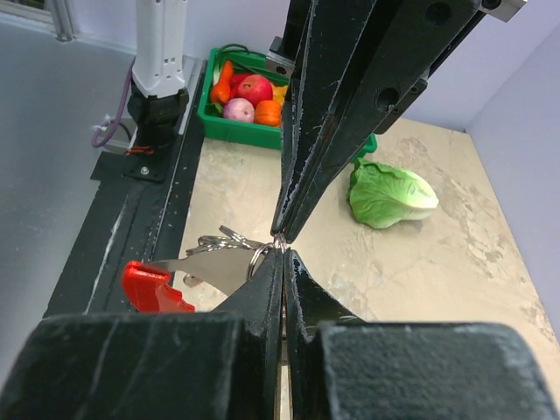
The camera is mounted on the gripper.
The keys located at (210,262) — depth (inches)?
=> 6.3 inches
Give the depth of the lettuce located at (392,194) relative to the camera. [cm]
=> 63.6 centimetres
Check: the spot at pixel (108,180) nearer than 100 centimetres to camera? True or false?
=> True
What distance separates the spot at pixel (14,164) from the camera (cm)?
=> 55.2 centimetres
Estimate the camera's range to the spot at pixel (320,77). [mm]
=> 131 millimetres
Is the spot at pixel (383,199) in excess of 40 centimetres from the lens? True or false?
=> True
